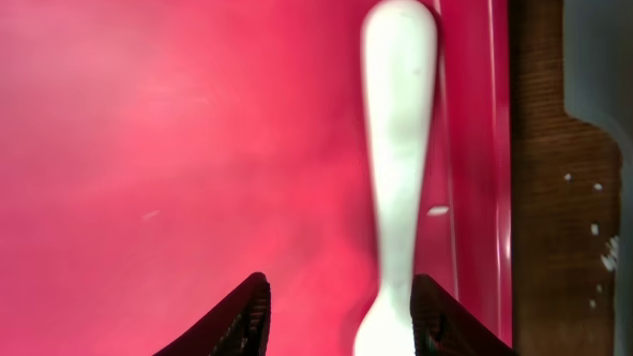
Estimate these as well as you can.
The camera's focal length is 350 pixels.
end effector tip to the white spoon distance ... 78 mm
